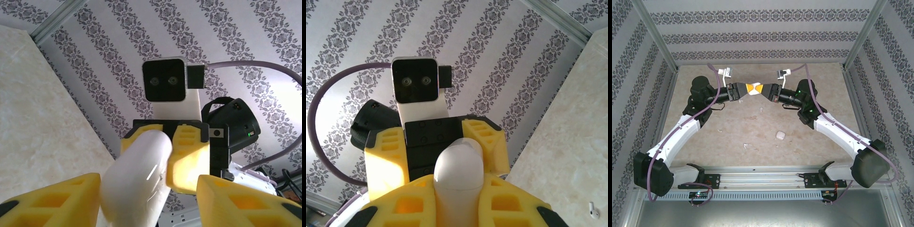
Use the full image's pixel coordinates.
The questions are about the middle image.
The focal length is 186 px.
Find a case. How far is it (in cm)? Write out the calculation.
Location: (458, 165)
Endpoints: (433, 182), (483, 182)
Size in the image = 483 - 433 = 50 px
Real size: about 2.1 cm
Distance = focal length * real size / size in the image = 186 * 2.1 / 50 = 7.8 cm
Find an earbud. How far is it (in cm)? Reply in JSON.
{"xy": [592, 210], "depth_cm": 36.6}
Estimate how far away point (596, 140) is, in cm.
43.8
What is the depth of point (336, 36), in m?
0.614
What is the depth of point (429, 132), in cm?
18.4
